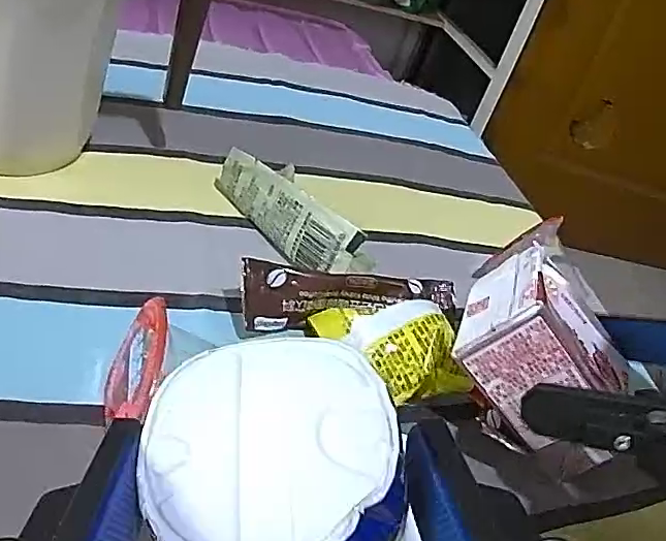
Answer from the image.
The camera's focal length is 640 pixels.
Input: Depth to pixel 626,179, please. Measure in millimeters. A rough figure will do.
Output: 1402 mm
Input: does pixel 275,538 sit further than 59 mm away from the lens
Output: yes
Input: what depth is pixel 493,320 at
Measure in millimeters. A rough figure will do.
Output: 213 mm
Input: What's the depth of pixel 359,139 in this frame, in millimeters? A rough figure will do.
Output: 380 mm
Input: I need to know: is pixel 159,456 nearer the camera than pixel 453,9 is?
Output: yes
